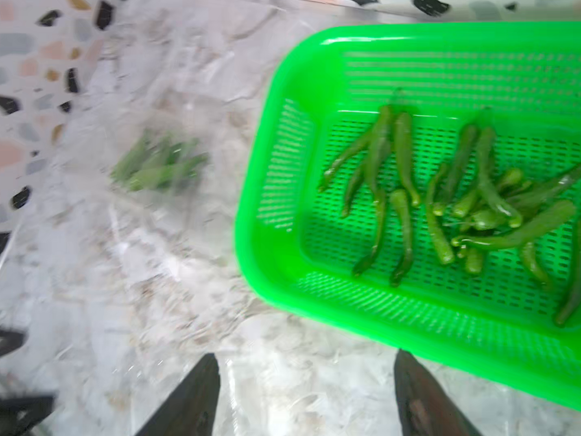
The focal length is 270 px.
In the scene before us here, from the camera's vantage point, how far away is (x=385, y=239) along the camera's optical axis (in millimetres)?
311

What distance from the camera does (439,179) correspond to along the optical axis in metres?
0.286

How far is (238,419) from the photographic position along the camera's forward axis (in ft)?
1.125

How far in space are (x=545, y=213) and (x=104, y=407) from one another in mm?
583

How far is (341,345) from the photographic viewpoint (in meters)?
0.316

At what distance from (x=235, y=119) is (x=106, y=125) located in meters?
0.264

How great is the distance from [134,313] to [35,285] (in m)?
0.224

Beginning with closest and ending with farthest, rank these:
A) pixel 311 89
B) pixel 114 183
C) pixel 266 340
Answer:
1. pixel 311 89
2. pixel 266 340
3. pixel 114 183

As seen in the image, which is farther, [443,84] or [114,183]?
[114,183]

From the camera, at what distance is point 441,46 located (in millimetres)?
240

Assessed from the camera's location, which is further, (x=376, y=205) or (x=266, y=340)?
(x=266, y=340)

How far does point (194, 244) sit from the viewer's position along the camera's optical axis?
15.92 inches

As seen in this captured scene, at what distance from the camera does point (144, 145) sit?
428mm

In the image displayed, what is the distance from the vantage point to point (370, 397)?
29.7 cm

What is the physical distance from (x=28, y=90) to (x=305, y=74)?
57.8 centimetres

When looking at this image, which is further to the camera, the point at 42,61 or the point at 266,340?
the point at 42,61

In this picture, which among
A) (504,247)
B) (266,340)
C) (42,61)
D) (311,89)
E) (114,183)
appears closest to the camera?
(504,247)

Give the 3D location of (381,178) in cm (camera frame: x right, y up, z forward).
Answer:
(10.9, 4.4, 31.6)

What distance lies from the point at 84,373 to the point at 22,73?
51.3cm

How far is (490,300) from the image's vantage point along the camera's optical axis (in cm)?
26.8

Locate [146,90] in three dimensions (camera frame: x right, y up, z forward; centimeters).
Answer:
(-24.9, 20.8, 48.8)

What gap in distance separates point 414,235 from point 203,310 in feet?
0.944

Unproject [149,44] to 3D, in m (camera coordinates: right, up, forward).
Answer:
(-0.254, 0.294, 0.506)
